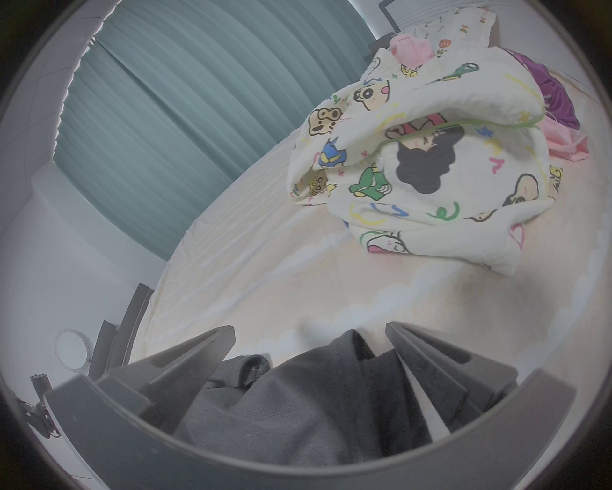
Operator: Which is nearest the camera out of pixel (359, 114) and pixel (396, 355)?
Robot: pixel (396, 355)
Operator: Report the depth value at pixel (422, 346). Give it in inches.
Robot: 2.1
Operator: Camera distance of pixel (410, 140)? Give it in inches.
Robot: 3.5
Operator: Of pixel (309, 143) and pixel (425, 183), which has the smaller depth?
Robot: pixel (425, 183)
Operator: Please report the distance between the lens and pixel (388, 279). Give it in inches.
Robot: 4.2
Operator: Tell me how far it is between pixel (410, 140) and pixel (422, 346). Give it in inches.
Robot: 4.8
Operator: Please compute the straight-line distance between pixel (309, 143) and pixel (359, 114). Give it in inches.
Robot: 3.2
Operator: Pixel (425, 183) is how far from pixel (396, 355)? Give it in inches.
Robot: 4.0
